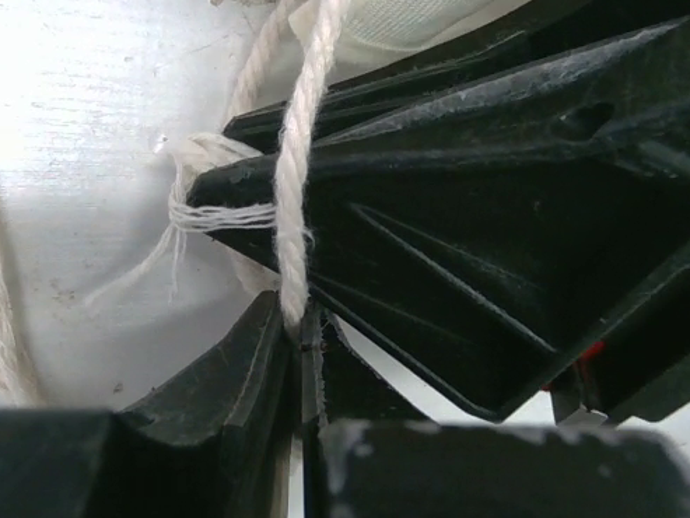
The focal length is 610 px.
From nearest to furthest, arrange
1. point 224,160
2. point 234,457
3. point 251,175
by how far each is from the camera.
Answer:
point 234,457 < point 251,175 < point 224,160

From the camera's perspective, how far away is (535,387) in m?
0.118

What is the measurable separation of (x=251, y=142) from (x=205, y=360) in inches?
2.50

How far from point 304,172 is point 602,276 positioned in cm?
5.6

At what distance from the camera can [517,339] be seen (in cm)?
12.0

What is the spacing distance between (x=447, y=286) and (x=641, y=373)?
0.128 ft

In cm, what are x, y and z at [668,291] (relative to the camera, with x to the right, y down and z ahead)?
(5.9, 0.6, 11.3)

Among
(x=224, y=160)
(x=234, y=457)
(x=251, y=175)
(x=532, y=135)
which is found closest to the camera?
(x=234, y=457)

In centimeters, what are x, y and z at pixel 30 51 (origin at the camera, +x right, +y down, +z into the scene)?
(-7.4, -4.9, 13.7)

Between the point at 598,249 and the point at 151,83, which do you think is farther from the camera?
the point at 151,83

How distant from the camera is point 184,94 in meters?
0.157

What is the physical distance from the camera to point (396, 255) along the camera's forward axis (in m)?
0.122

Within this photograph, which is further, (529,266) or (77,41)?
(77,41)

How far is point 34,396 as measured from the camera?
145 mm

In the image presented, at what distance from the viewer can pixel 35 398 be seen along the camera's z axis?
14.5cm

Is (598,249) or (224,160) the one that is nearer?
(598,249)

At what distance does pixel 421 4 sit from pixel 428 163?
83 mm

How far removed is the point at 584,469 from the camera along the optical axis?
32mm

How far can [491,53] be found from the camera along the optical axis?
124 mm

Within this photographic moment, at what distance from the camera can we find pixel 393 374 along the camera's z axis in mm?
201

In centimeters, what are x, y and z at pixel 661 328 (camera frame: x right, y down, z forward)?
(5.8, 1.3, 11.4)

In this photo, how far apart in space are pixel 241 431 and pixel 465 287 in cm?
6.3

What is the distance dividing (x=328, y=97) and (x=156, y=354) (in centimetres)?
8.2
